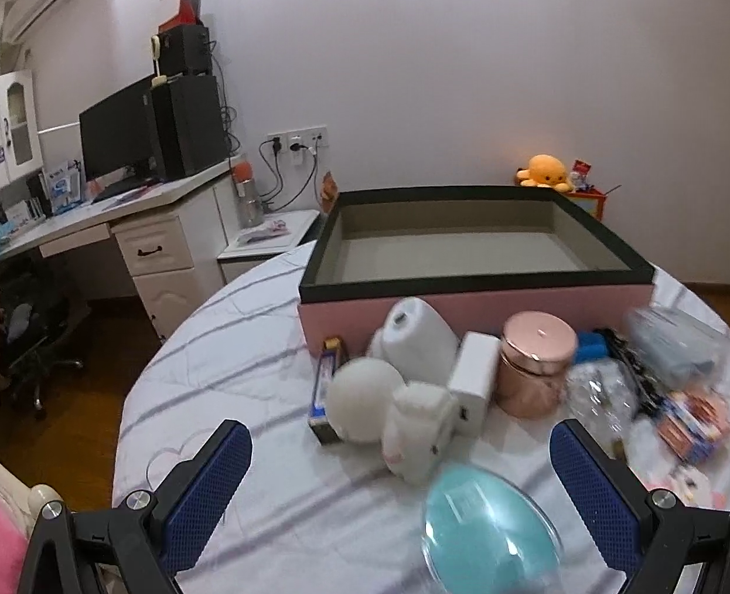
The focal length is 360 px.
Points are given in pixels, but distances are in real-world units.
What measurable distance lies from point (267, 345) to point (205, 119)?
1220 millimetres

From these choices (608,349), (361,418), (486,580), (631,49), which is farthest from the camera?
(631,49)

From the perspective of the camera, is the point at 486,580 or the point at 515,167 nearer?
the point at 486,580

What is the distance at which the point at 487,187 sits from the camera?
0.42m

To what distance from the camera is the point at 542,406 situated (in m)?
0.19

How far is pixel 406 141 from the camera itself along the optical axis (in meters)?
1.30

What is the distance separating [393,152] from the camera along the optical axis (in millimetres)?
1324

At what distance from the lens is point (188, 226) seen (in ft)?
3.39

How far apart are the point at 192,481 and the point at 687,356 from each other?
0.861 ft

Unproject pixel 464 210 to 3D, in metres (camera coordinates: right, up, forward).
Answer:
(0.124, 0.111, 0.438)

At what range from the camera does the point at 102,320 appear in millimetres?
1833

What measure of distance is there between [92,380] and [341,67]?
1762mm

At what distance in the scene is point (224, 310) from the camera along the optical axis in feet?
1.10

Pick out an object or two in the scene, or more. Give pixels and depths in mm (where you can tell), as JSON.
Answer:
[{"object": "white block", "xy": [473, 380], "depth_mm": 185}, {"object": "clear bottle", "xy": [601, 394]}, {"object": "rose-gold jar", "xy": [534, 363], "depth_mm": 177}, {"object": "white plush toy", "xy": [420, 437], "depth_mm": 158}, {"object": "teal egg-shaped case", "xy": [491, 535], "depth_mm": 113}]

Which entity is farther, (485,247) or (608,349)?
(485,247)

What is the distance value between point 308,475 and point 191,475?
0.381ft

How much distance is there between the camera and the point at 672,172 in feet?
3.73

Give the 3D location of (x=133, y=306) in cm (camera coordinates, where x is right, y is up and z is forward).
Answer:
(-143.8, -3.6, 191.0)
